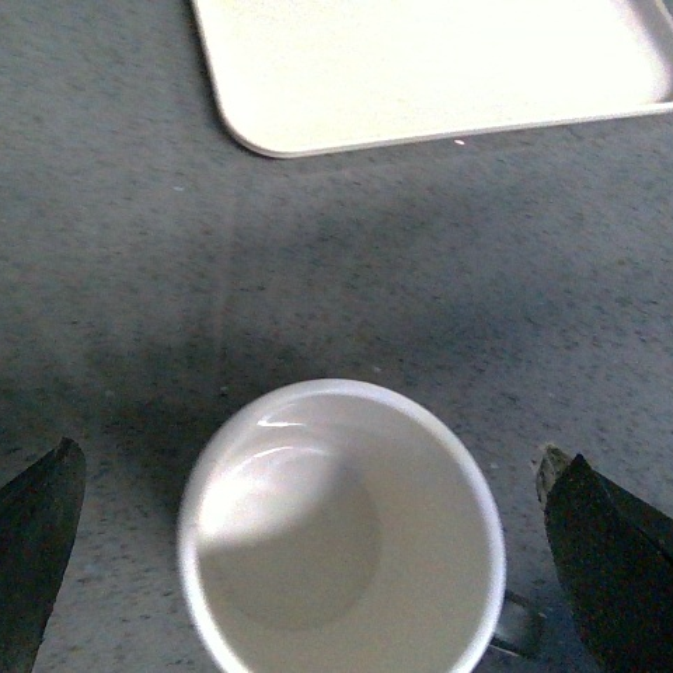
> Q: lateral offset of the mug from the end effector's fingertips. Report lengths in metres.
Measured sideways from the fingers, the position of the mug is 0.026 meters to the right.
> Compute the up-down displacement of the mug from the gripper's pointing axis in the gripper frame. Report lengths in metres.
In the gripper's frame, the mug sits relative to its pointing line, up or down, at 0.115 meters down.
> Determine the axial distance between the fingertips and the mug. Report lengths in metres.
Along the gripper's pointing direction, the mug lies ahead of the fingertips by 0.076 meters.
